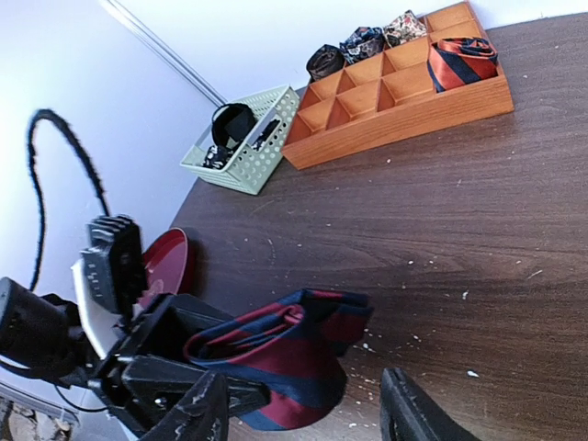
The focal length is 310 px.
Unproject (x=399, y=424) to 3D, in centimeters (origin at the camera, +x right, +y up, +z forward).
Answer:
(2.9, -5.9, 7.4)

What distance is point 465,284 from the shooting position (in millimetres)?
241

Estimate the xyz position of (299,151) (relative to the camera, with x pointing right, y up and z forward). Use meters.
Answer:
(0.001, 0.103, 0.468)

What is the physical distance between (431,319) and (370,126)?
25.2cm

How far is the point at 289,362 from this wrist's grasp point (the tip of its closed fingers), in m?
0.05

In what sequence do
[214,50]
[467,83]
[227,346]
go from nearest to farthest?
[227,346], [467,83], [214,50]

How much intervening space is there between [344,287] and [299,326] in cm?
18.4

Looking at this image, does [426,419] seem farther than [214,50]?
No

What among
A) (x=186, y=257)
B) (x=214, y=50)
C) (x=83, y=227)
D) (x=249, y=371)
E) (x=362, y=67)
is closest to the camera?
(x=249, y=371)

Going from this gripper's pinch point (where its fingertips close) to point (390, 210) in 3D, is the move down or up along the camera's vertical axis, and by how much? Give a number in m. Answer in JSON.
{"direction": "up", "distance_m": 0.063}

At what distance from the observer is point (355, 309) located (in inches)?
7.38

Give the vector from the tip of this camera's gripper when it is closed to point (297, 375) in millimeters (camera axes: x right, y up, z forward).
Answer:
(-2, -23, 50)

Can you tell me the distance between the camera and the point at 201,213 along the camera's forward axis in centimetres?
66.5

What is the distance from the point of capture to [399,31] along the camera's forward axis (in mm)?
418

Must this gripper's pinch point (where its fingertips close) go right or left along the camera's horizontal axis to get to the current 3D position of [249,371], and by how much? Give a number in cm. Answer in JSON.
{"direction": "left", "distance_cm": 2.6}

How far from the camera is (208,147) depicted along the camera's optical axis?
740 mm

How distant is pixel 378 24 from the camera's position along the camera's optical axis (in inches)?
20.41

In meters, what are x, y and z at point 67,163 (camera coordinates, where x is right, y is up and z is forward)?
(-0.569, 0.134, 0.618)

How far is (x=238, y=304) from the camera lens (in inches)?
16.47

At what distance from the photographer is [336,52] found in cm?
52.3

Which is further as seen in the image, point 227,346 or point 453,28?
point 453,28

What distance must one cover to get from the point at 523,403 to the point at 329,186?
350mm

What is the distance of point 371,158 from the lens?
40.9 cm

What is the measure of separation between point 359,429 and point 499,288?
0.17m

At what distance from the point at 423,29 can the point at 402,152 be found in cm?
23.2

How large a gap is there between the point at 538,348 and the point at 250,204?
478 mm

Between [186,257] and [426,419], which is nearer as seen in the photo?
[426,419]
